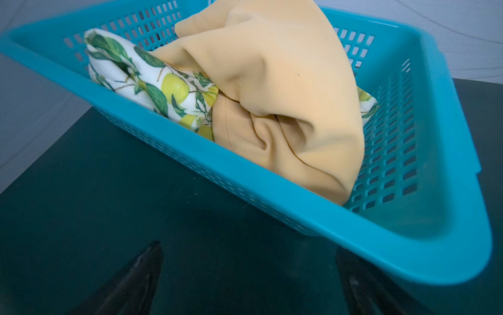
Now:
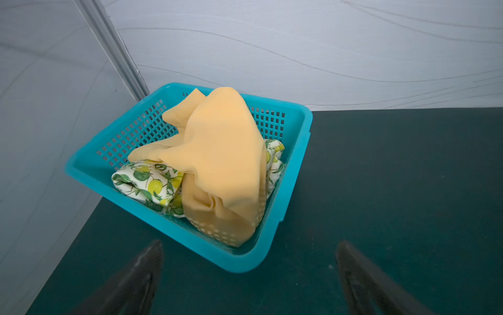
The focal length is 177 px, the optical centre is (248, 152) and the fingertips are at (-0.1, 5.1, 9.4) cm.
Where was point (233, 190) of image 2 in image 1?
[333, 115]
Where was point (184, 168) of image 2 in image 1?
[233, 66]
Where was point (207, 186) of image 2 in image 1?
[281, 97]
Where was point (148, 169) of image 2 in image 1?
[161, 60]
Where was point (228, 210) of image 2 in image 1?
[299, 160]
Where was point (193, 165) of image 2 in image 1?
[260, 53]
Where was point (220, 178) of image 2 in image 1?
[312, 86]
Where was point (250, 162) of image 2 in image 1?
[349, 80]
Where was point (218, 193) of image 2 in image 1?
[308, 114]
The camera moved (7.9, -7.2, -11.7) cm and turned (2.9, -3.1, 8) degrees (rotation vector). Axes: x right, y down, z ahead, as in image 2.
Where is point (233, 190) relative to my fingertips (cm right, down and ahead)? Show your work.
In image 1: (333, 115)
Lens distortion: small
Without the rotation = (333, 115) rotated by (-2.9, 3.1, -8) degrees = (339, 111)
Parallax in x = 339 - 233 = 106 px
Pixels from centre = 339 - 248 = 91 px
Depth = (focal length · move right - pixels from centre · move ahead) / parallax = (177 · 7.9 - 91 · (-11.7)) / 106 = (1398.3 - (-1064.7)) / 106 = 2463 / 106 = 23.2 cm
Right of the camera ≈ -2.0 cm
Down from the camera ≈ 4.6 cm
From the fingertips = (right, down, depth) - fingertips = (-2.0, 4.6, 23.2) - (-0.1, 5.1, 9.4) = (-1.9, -0.5, 13.8) cm
Between the fingers? no
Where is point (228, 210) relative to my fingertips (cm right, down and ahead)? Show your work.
In image 1: (299, 160)
Lens distortion: small
Without the rotation = (299, 160) rotated by (-2.9, 3.1, -8) degrees = (311, 161)
Parallax in x = 311 - 228 = 83 px
Pixels from centre = 311 - 248 = 63 px
Depth = (focal length · move right - pixels from centre · move ahead) / parallax = (177 · 7.9 - 63 · (-11.7)) / 83 = (1398.3 - (-737.1)) / 83 = 2135.4 / 83 = 25.7 cm
Right of the camera ≈ -2.9 cm
Down from the camera ≈ 7.8 cm
From the fingertips = (right, down, depth) - fingertips = (-2.9, 7.8, 25.7) - (-0.1, 5.1, 9.4) = (-2.8, 2.7, 16.3) cm
Between the fingers? no
